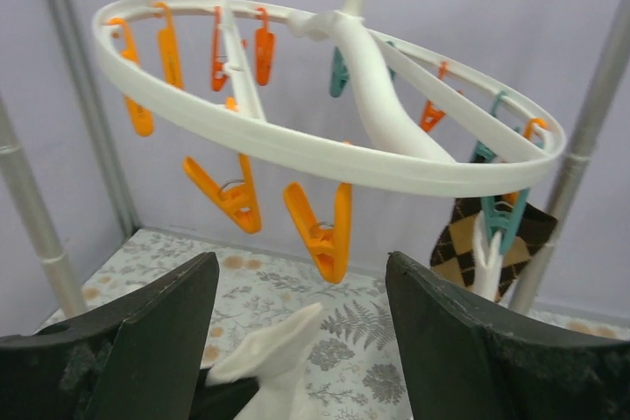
Question: Where is the argyle sock at (x=452, y=249) left-right relative to the gripper fingers, and how far?
(A) 15 cm to the right
(B) 15 cm to the left
Answer: A

Question: Check the distance from my fingertips to the upright pole at (x=582, y=148).
(A) 340 cm
(B) 156 cm
(C) 71 cm
(D) 33 cm
Answer: D

Question: State whether the teal pin at (x=500, y=218) appears left or right of the gripper.
(A) left
(B) right
Answer: B

Question: how far ahead along the gripper direction is the argyle sock at (x=452, y=249)
(A) 27 cm
(B) 9 cm
(C) 13 cm
(D) 19 cm
Answer: C

Question: How far is the teal pin at (x=500, y=218) beyond where the jaws currently end, along the gripper axis?
(A) 3 cm
(B) 5 cm
(C) 8 cm
Answer: C

